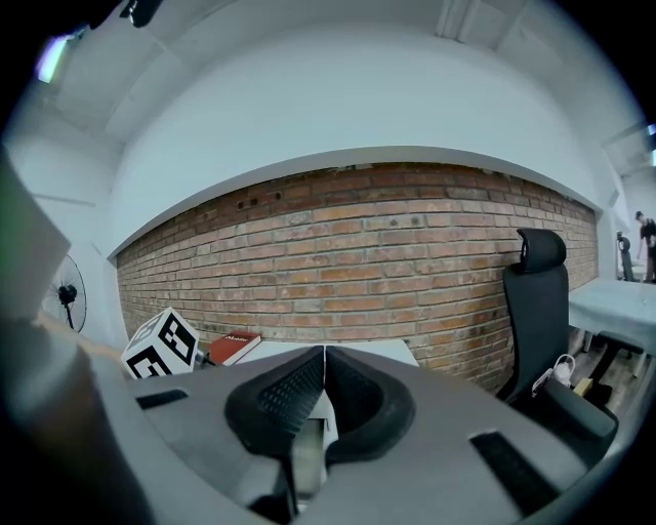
closer to camera: the spot at pixel (310, 392) or the spot at pixel (422, 178)? -> The spot at pixel (310, 392)
Find the distance between the spot at pixel (330, 165) and the camera. -> About 49.3cm
Let me check the distance from the spot at pixel (310, 392) to the spot at pixel (372, 300). -> About 48.8cm
what is distance of the spot at pixel (372, 300) to the camera -> About 53.9cm
Find the real distance, not the image one, between the spot at pixel (330, 165) and the spot at pixel (443, 284). -> About 59.4cm
